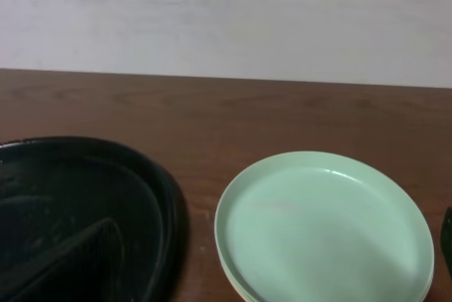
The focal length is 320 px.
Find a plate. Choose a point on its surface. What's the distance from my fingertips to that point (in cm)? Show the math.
Where the fingertips would meet: pixel (271, 240), depth ≈ 9.5 cm
Plate: pixel (325, 237), depth ≈ 29.4 cm
Forward = object depth - fingertip depth = 29.4 - 9.5 = 19.9 cm
Right of the fingertips ≈ 4.9 cm
Down from the fingertips ≈ 7.1 cm
Total distance = sqrt(forward^2 + right^2 + down^2) = sqrt(19.9^2 + 4.9^2 + 7.1^2) = 21.7 cm
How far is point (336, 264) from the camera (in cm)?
27.0
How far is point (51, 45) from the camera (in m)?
0.63
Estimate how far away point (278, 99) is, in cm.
55.3
